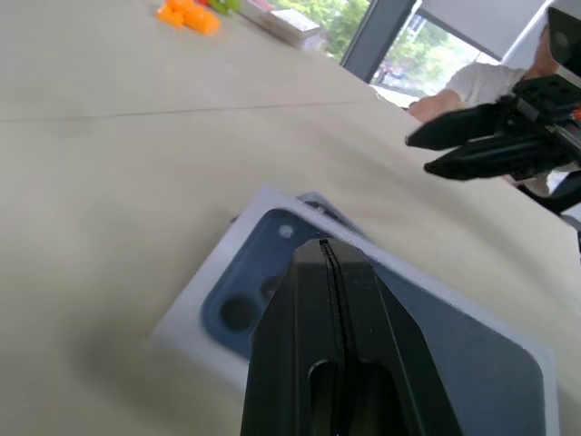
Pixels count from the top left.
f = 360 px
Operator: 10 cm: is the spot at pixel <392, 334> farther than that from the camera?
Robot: Nope.
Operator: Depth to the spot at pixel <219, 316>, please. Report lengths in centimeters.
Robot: Looks like 14.0 cm.
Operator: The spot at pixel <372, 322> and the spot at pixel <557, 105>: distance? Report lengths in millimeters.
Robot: approx 251 mm
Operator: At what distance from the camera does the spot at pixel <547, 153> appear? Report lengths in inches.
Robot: Maybe 8.8 in.
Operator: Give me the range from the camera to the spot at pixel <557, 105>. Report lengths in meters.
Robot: It's about 0.232 m away.
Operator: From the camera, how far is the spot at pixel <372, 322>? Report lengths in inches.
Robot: Approximately 2.5 in.
